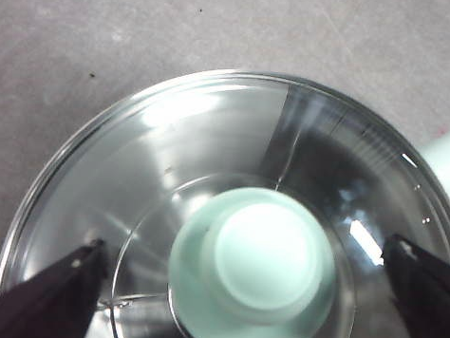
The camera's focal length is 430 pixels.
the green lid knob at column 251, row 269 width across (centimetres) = 4.7
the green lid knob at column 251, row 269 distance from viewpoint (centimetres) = 10.4
